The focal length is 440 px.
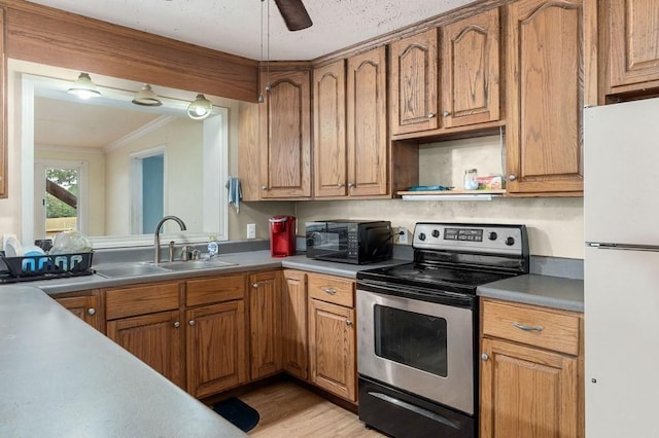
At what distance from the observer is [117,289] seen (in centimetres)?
225

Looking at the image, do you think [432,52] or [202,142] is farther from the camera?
[202,142]

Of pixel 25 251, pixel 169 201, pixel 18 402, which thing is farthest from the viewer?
pixel 169 201

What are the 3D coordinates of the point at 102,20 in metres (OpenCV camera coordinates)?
(-1.27, -1.11, 2.43)

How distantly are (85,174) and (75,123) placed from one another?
0.35m

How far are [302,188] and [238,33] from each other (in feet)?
3.60

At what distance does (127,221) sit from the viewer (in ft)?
10.2

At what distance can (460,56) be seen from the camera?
231 cm

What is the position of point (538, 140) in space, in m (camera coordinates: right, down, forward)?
(0.96, -0.36, 2.01)

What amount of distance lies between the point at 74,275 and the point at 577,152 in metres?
2.51

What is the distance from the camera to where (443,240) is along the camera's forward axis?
103 inches

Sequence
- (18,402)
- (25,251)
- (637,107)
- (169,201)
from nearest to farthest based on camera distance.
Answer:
1. (18,402)
2. (637,107)
3. (25,251)
4. (169,201)

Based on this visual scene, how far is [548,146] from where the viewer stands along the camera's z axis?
1.97m

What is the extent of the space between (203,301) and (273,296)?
1.61 feet

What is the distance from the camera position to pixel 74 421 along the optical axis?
685 mm

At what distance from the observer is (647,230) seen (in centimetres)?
142

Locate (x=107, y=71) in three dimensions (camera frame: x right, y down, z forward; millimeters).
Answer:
(-1271, -847, 2500)

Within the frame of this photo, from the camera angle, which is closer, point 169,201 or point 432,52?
point 432,52

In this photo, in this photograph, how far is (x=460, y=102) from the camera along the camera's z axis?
231cm

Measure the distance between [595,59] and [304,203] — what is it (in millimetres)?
2344

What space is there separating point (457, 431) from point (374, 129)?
1.73m

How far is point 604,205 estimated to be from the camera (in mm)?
1522

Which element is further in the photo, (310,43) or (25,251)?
(310,43)
